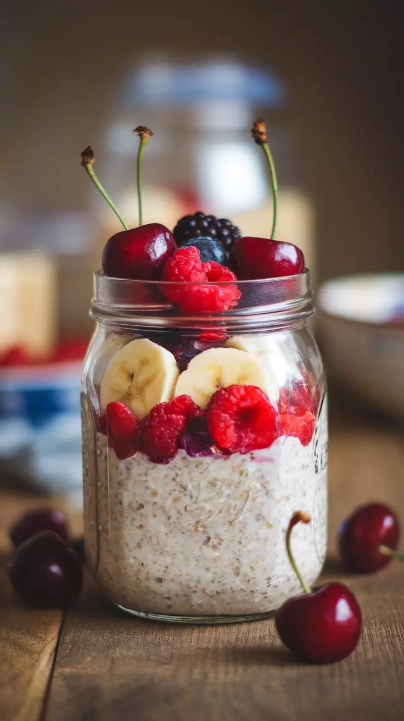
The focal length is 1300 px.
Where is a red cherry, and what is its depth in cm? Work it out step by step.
Pixel: (318, 618)
Endpoints: (293, 514), (330, 663)
Apparent span = √((330 − 293)² + (663 − 514)²) = 154 px
True span ≈ 5.0 cm
Depth = focal length × true span ÷ apparent span = 1300 × 5.0 ÷ 154 = 42.2 cm
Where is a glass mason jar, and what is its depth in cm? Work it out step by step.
Pixel: (212, 455)
Endpoints: (200, 622), (206, 284)
Apparent span = √((206 − 200)² + (622 − 284)²) = 338 px
True span ≈ 11.6 cm
Depth = focal length × true span ÷ apparent span = 1300 × 11.6 ÷ 338 = 44.6 cm
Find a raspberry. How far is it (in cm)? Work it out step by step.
Pixel: (198, 293)
Endpoints: (165, 265), (235, 303)
Apparent span = √((235 − 165)² + (303 − 265)²) = 80 px
True span ≈ 2.7 cm
Depth = focal length × true span ÷ apparent span = 1300 × 2.7 ÷ 80 = 43.9 cm
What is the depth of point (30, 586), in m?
0.476
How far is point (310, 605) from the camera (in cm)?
41.9
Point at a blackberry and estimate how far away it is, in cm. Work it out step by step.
Pixel: (207, 230)
Endpoints: (175, 226), (240, 235)
Apparent span = √((240 − 175)² + (235 − 226)²) = 66 px
True span ≈ 2.4 cm
Depth = focal length × true span ÷ apparent span = 1300 × 2.4 ÷ 66 = 47.3 cm
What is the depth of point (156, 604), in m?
0.453
